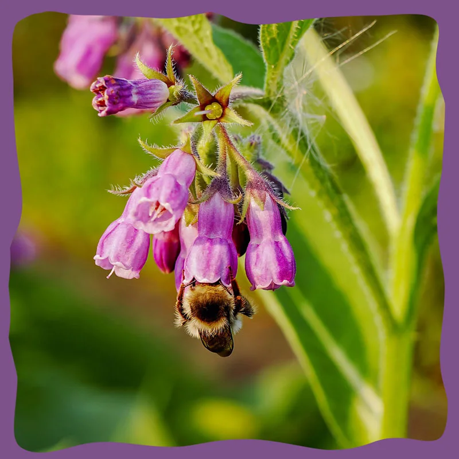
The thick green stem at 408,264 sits 0.203 m from the camera.
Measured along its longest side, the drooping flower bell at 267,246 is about 0.017 m.
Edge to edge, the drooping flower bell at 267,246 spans 0.008 m.
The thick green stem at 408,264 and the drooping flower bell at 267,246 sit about 0.051 m from each other.
